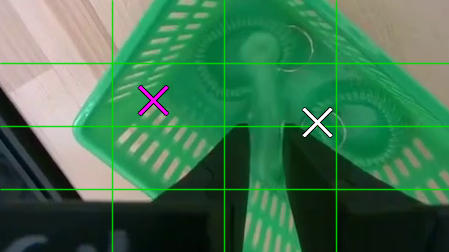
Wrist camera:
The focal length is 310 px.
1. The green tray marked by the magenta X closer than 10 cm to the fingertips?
yes
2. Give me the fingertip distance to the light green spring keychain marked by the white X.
The fingertips are 6.5 cm from the light green spring keychain marked by the white X.
